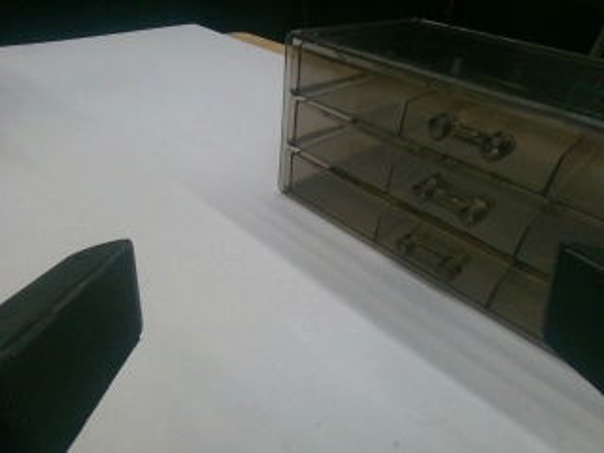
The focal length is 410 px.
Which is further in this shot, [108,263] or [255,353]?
[255,353]

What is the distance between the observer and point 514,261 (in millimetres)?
185

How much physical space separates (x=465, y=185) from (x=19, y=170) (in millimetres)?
287

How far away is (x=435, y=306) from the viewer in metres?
0.210

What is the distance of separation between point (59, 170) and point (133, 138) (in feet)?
0.216

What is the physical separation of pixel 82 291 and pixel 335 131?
7.25 inches

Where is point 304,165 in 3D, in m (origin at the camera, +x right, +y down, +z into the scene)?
(0.002, -0.038, 0.257)

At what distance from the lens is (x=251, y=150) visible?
0.330 meters

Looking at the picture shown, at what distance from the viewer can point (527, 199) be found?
173mm

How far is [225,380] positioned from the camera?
0.552 ft

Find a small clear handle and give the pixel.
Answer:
(470, 134)

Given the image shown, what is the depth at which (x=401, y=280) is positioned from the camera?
0.223 metres

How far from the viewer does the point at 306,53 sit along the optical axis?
22.5 centimetres

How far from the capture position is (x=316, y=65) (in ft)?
0.732

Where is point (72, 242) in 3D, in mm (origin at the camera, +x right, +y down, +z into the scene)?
(-129, 9, 226)

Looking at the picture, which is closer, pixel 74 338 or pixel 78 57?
pixel 74 338

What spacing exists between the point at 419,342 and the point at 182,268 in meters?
0.126

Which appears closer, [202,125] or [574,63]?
[574,63]
